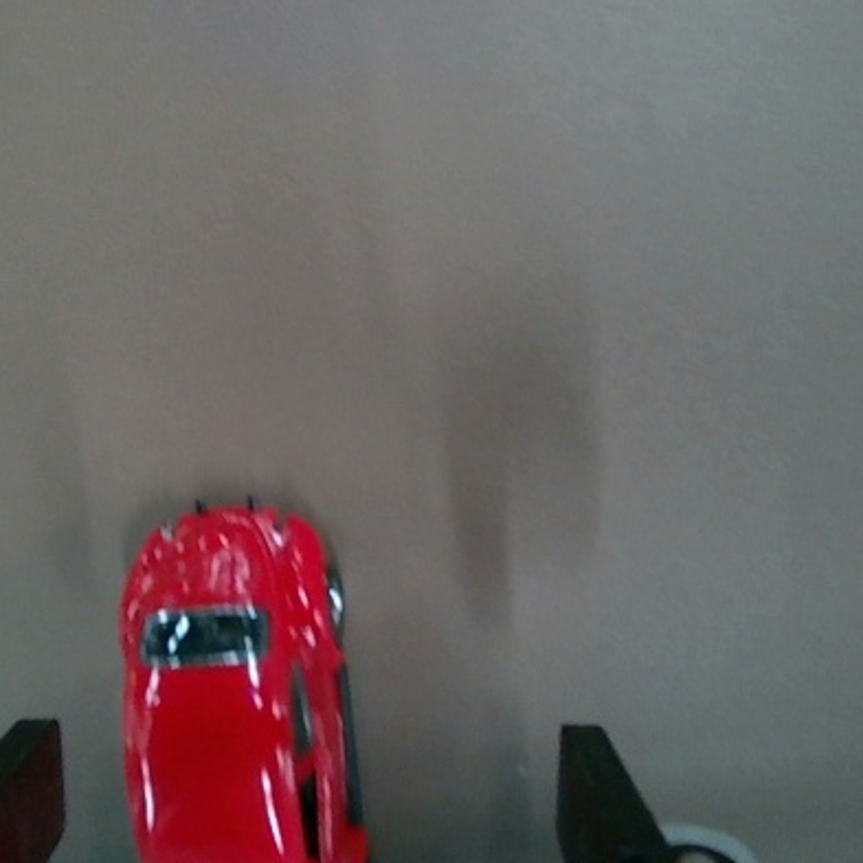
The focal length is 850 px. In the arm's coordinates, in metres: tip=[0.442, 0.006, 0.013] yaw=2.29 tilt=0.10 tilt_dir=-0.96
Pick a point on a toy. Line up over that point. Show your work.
Toy: pixel (233, 763)
Spot straight below the gripper: (318, 743)
Offset right in the picture ≈ -0.012 m
Offset up in the picture ≈ 0.003 m
Picture right, in the arm's axes = (cos(yaw), sin(yaw)) = (cos(2.29), sin(2.29)) = (-0.659, 0.752)
Picture up, in the arm's axes = (-sin(yaw), cos(yaw)) = (-0.752, -0.659)
Move = offset right × picture right + offset up × picture up = -0.012 × (-0.659, 0.752) + 0.003 × (-0.752, -0.659) = (0.006, -0.011) m
New position = tip + move = (0.442, 0.006) + (0.006, -0.011) = (0.448, -0.005) m
Length of the move = √(0.006² + (-0.011)²) = 0.013 m
Lined up already (within 0.02 m)? 0.013 < 0.02, so yes
